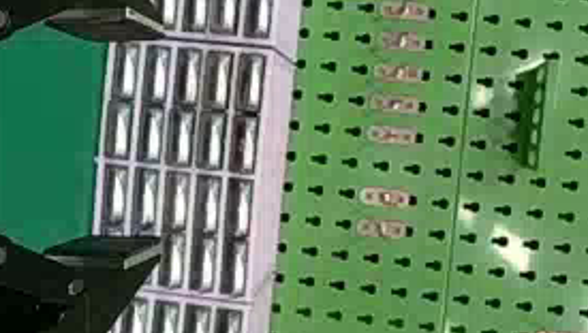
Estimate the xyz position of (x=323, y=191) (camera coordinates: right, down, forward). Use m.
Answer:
(0.050, 0.039, 0.749)

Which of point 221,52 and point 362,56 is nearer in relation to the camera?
point 221,52

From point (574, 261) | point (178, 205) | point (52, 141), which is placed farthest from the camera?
point (574, 261)

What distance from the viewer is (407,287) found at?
73.5 centimetres

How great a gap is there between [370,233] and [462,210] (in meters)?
0.151

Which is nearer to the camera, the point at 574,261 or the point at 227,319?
the point at 227,319

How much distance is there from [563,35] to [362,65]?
320 millimetres

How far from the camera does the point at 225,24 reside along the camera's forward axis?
59.8 cm

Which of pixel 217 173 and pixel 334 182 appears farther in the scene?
pixel 334 182

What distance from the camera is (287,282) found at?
0.770 m

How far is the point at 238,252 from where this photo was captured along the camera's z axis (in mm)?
617

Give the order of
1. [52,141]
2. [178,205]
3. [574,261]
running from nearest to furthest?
[52,141], [178,205], [574,261]

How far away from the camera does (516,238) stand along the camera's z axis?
0.696m

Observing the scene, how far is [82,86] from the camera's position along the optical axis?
606 millimetres

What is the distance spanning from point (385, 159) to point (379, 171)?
0.90 inches

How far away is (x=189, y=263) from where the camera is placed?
632mm

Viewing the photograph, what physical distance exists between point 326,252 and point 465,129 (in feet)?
0.980

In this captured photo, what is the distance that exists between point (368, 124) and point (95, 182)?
15.60 inches

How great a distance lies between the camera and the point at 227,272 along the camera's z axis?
2.055ft

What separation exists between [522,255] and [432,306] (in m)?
0.165

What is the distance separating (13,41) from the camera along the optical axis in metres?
0.496

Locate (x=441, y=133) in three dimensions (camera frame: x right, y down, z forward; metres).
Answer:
(0.234, -0.052, 0.708)

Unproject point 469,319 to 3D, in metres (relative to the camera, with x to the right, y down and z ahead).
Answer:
(0.280, 0.245, 0.719)
